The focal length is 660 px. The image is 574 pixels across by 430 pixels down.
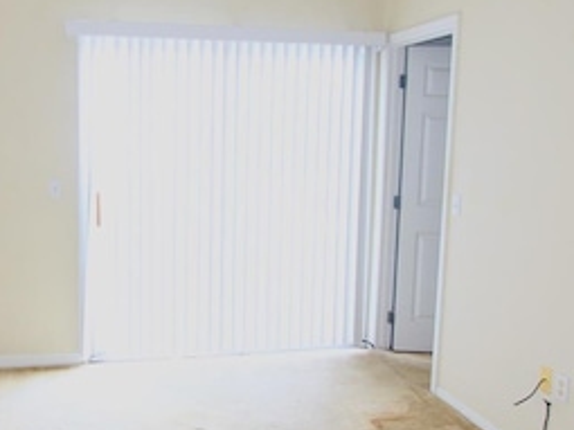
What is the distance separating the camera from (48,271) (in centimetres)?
374

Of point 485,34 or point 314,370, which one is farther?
point 314,370

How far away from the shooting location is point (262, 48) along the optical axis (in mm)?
3975

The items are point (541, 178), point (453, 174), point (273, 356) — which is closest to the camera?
point (541, 178)

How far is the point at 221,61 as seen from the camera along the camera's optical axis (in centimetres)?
390

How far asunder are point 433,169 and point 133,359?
2.23 metres

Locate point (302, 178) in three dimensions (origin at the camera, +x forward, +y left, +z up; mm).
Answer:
(4189, -81, 228)

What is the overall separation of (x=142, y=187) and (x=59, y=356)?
1133mm

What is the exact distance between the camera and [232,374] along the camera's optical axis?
3867 mm

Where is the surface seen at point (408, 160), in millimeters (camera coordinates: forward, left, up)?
(4270, -743, 341)

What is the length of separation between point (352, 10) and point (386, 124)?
733mm

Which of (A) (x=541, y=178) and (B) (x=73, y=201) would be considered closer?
(A) (x=541, y=178)

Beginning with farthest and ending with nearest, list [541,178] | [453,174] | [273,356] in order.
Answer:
[273,356], [453,174], [541,178]

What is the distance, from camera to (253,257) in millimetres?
4153

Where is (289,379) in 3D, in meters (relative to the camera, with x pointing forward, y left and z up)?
(3.86, 0.00, -0.95)

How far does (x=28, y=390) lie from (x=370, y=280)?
223 centimetres

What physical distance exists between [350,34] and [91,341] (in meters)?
2.43

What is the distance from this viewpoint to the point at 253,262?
13.7ft

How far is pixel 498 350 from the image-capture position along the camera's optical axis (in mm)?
3221

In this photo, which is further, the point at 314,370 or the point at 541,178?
the point at 314,370

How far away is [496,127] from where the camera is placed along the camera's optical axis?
10.5 ft

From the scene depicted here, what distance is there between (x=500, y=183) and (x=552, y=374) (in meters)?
0.87

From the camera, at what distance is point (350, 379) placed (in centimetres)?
391
